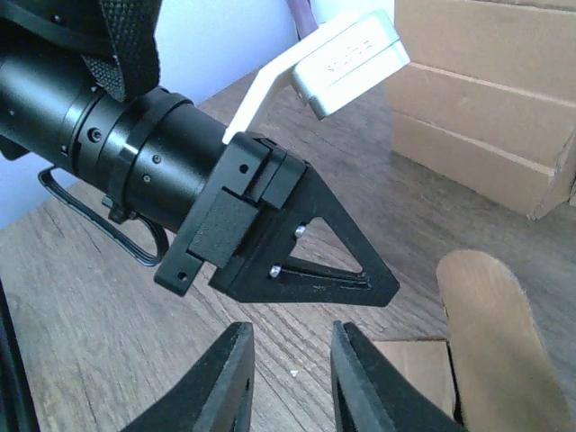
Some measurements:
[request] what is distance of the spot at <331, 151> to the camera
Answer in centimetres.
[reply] 47.9
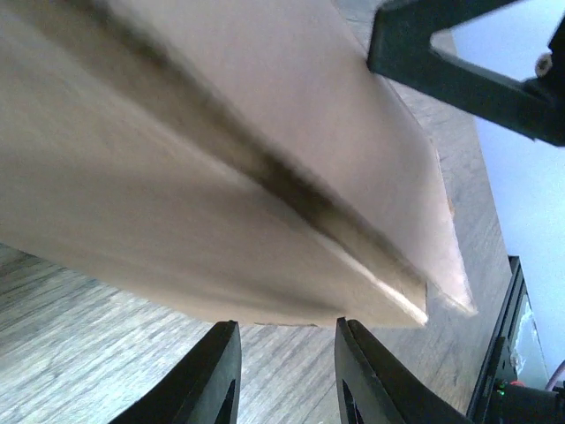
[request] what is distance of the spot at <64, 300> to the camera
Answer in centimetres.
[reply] 12.2
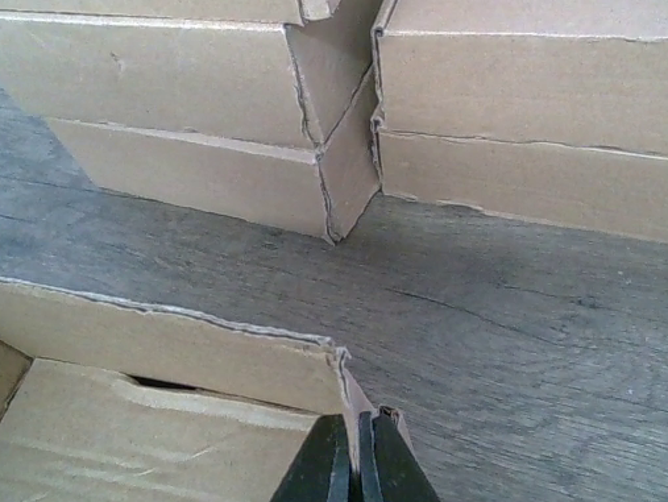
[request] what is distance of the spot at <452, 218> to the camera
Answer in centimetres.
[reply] 28.4
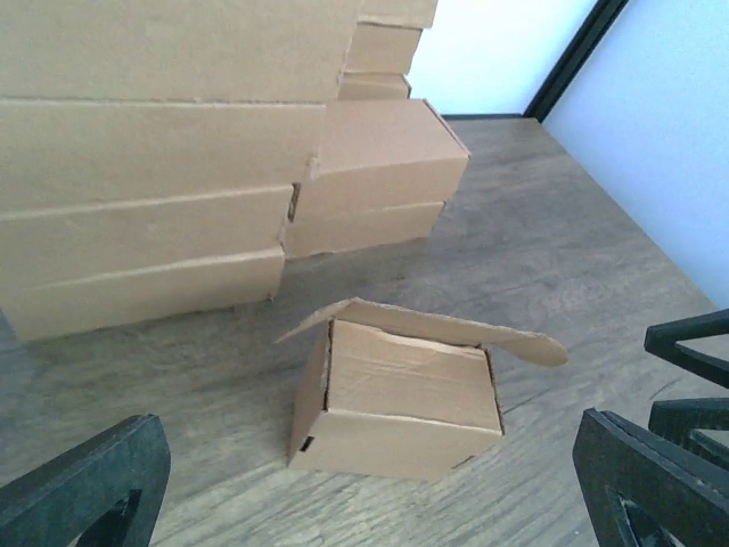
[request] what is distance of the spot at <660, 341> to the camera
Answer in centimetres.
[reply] 25.4
